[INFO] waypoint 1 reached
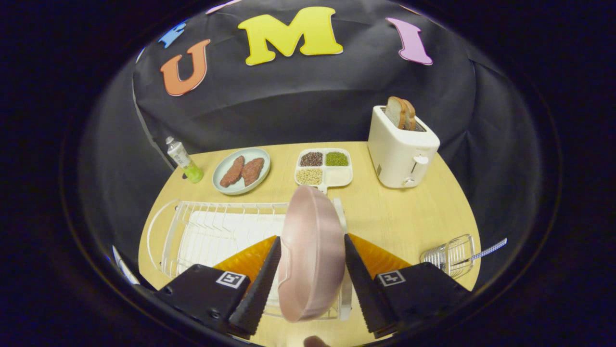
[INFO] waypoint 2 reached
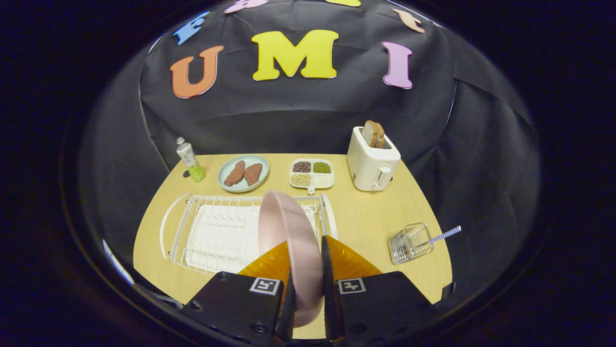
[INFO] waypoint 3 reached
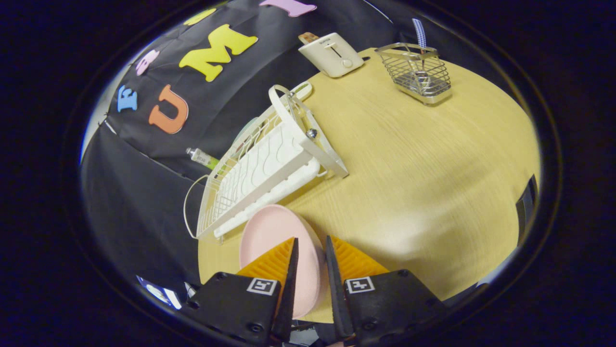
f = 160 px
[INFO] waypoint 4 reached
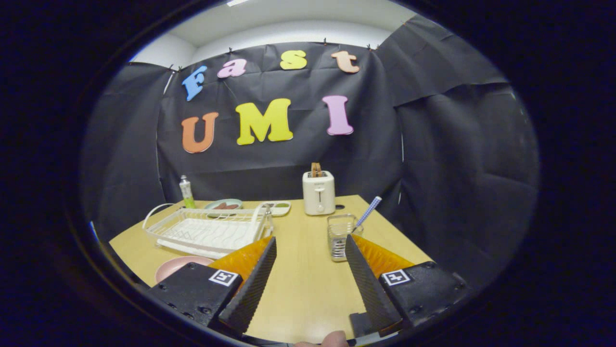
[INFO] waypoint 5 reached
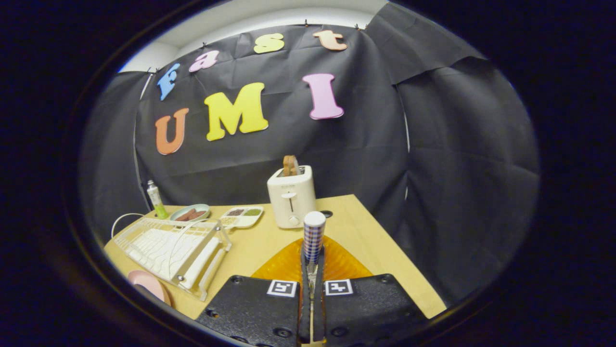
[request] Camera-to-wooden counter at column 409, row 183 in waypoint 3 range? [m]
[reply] 0.143
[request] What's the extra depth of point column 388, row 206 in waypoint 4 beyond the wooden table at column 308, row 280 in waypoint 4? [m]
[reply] 0.748
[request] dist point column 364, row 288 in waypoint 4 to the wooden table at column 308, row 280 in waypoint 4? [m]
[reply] 0.255
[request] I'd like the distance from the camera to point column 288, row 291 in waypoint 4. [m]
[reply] 0.220
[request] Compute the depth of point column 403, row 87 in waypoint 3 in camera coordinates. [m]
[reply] 0.189
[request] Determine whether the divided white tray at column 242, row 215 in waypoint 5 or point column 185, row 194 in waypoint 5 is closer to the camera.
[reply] divided white tray at column 242, row 215 in waypoint 5
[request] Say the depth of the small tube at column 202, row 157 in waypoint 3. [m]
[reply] 0.526
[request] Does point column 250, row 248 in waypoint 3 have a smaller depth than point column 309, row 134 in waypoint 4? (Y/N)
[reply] Y
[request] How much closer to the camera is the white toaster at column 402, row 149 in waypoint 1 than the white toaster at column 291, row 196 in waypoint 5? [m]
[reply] 0.106
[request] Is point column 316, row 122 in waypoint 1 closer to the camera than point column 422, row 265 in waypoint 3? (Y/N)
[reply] N
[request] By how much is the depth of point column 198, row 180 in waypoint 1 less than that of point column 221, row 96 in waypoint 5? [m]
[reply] 0.139
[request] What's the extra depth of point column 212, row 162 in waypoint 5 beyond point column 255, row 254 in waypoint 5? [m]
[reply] 0.377
